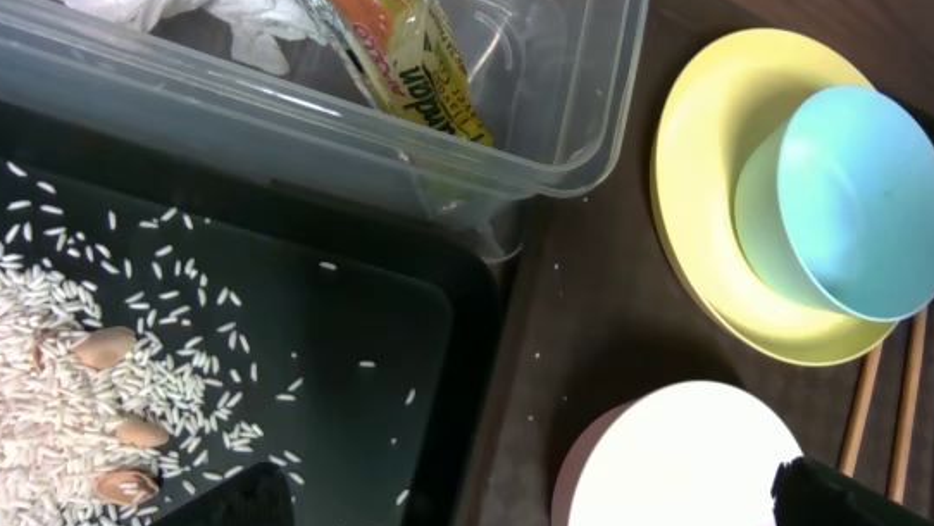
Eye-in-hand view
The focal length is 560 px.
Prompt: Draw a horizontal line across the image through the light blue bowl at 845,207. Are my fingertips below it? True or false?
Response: True.

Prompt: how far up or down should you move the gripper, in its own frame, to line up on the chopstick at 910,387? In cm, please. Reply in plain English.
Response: The up/down move of the end effector in its own frame that lines it up with the chopstick at 910,387 is 12.3 cm down.

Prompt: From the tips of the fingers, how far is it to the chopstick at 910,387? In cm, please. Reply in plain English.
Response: The distance separating the chopstick at 910,387 from the fingertips is 32.6 cm.

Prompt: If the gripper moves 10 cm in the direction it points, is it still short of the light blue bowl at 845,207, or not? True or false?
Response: True

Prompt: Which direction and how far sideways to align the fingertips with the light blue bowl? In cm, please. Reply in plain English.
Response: The sideways correction needed to align the end effector with the light blue bowl is 18.2 cm to the right.

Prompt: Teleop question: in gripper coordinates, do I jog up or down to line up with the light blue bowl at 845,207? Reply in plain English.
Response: In the gripper's own frame, the vertical direction toward the light blue bowl at 845,207 is down.

